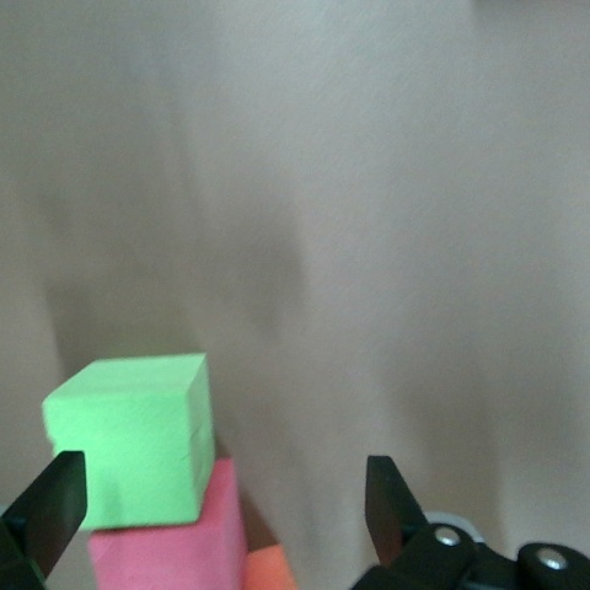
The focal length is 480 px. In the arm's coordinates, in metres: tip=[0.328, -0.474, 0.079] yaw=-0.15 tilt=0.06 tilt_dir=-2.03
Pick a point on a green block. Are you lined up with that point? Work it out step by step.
Green block: at (137, 414)
Spot straight below the gripper: (240, 394)
Error right in the picture ≈ -0.038 m
Error up in the picture ≈ 0.012 m, ignoring height (the point only appears below the landing spot because of the viewpoint)
Picture right, in the arm's axes = (cos(yaw), sin(yaw)) = (cos(-0.15), sin(-0.15)) = (0.989, -0.149)
Picture up, in the arm's axes = (-sin(yaw), cos(yaw)) = (0.149, 0.989)
Move = error right × picture right + error up × picture up = -0.038 × (0.989, -0.149) + 0.012 × (0.149, 0.989) = (-0.036, 0.018) m
New position = tip + move = (0.328, -0.474) + (-0.036, 0.018) = (0.292, -0.456) m
Length of the move = √((-0.036)² + 0.018²) = 0.040 m
Lined up (within 0.02 m)? 0.040 ≥ 0.02, so no
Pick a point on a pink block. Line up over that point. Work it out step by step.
Pink block: at (199, 556)
Spot straight below the gripper: (240, 394)
Error right in the picture ≈ -0.015 m
Error up in the picture ≈ -0.052 m
Picture right, in the arm's axes = (cos(yaw), sin(yaw)) = (cos(-0.15), sin(-0.15)) = (0.989, -0.149)
Picture up, in the arm's axes = (-sin(yaw), cos(yaw)) = (0.149, 0.989)
Move = error right × picture right + error up × picture up = -0.015 × (0.989, -0.149) + (-0.052) × (0.149, 0.989) = (-0.023, -0.049) m
New position = tip + move = (0.328, -0.474) + (-0.023, -0.049) = (0.305, -0.523) m
Length of the move = √((-0.023)² + (-0.049)²) = 0.054 m
Already lined up (within 0.02 m)? 0.054 ≥ 0.02, so no
